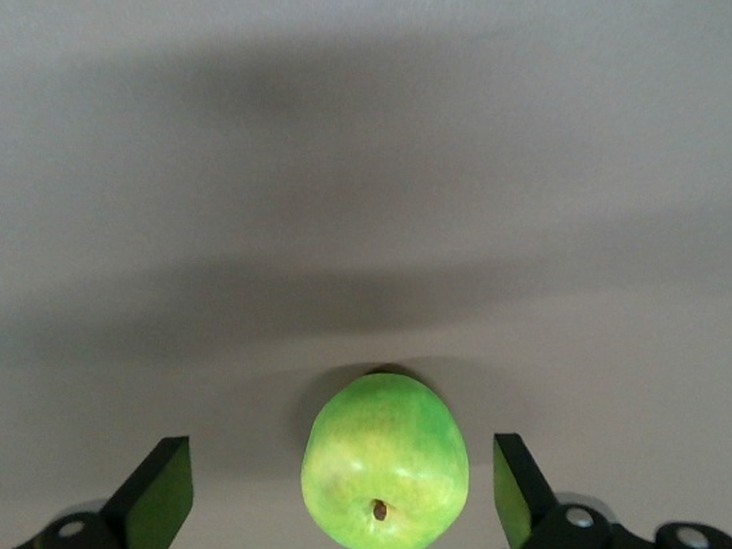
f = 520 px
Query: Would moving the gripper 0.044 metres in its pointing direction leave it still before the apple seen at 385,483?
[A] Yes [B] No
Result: [A]
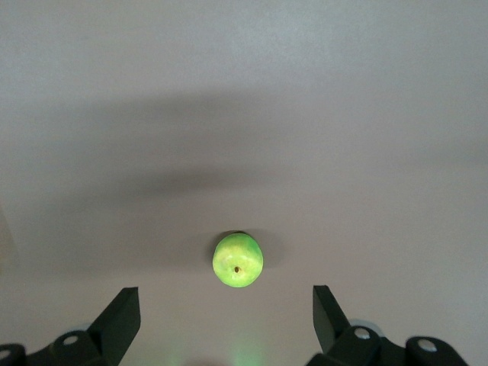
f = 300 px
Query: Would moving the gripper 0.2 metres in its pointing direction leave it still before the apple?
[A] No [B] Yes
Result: [B]
